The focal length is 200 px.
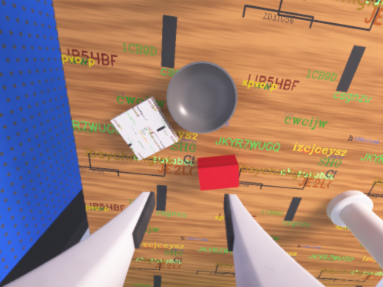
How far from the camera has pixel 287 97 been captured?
339 millimetres

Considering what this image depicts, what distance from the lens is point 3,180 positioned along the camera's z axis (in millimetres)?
587

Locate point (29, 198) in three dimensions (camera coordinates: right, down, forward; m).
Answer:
(-0.522, 0.182, 0.683)

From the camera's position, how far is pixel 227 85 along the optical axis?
32.1 centimetres

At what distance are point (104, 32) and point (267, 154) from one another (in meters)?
0.340

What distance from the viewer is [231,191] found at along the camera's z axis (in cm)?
41.8

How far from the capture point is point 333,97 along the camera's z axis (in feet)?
1.102

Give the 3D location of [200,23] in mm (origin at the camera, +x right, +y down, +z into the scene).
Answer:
(17, -175, 305)

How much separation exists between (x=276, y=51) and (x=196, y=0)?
14.0 centimetres

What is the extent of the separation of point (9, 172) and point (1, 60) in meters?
0.300

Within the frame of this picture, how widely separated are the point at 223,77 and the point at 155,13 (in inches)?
5.19

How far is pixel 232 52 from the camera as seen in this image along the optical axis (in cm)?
31.7

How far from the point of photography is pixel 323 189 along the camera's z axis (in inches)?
16.17

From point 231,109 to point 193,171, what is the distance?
147 mm

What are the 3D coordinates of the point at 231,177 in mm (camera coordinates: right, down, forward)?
(76, 62, 356)

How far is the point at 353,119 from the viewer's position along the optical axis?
1.146 feet

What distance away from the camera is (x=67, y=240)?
1.037 m
